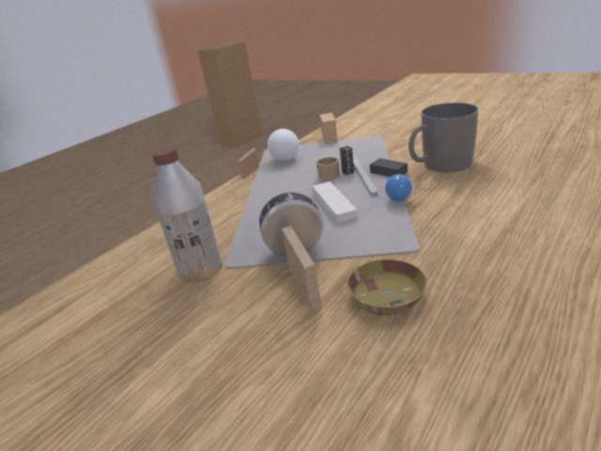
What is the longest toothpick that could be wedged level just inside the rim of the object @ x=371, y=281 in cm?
Around 8.7 cm

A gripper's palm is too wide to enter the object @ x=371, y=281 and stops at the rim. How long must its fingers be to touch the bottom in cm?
Around 1.6 cm

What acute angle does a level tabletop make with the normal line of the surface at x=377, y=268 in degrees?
Around 26 deg

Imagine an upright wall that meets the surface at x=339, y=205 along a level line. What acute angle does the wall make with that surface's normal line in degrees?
Around 0 deg

